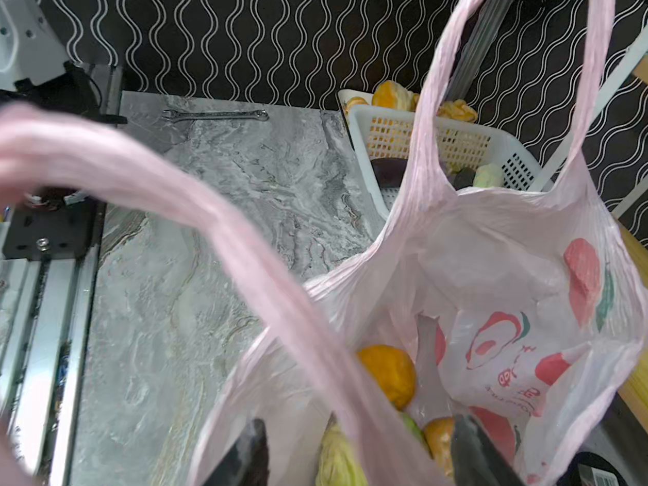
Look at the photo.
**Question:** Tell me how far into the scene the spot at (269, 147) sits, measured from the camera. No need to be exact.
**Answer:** 62 cm

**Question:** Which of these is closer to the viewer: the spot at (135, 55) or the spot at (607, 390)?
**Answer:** the spot at (607, 390)

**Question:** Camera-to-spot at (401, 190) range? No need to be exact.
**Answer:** 20 cm

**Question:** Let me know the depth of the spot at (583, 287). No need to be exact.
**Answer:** 22 cm

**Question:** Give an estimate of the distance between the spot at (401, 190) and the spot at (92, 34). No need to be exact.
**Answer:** 65 cm

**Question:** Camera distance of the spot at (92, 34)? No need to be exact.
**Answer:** 60 cm

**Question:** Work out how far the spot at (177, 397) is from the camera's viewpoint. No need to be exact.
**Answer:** 35 cm

